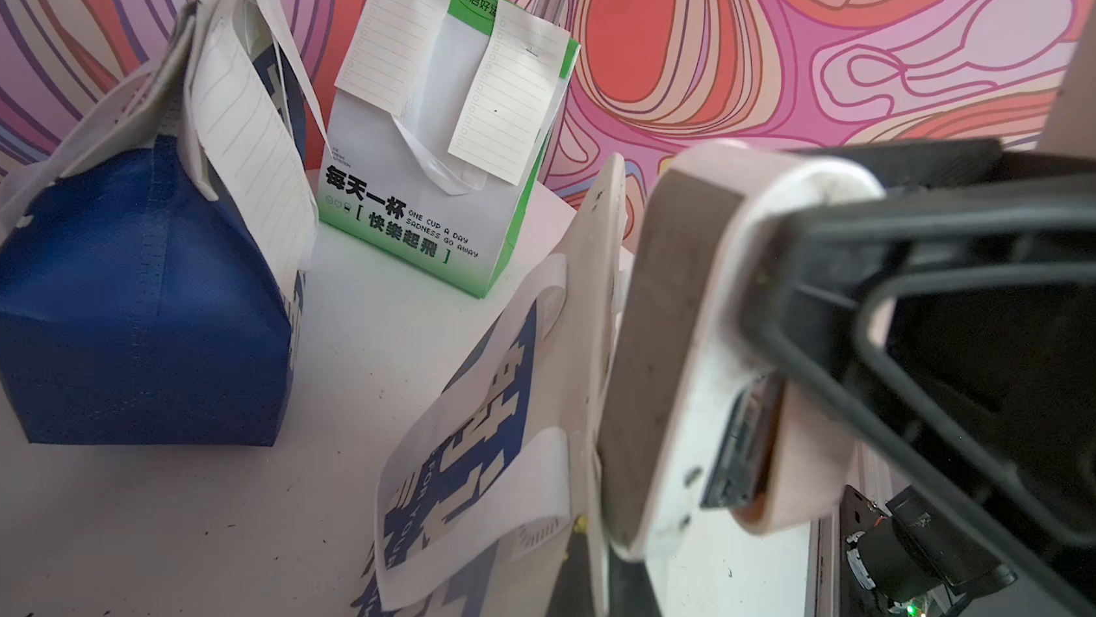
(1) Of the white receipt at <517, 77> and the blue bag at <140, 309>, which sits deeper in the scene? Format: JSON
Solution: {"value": "white receipt"}
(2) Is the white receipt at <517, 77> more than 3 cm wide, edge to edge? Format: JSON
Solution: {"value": true}
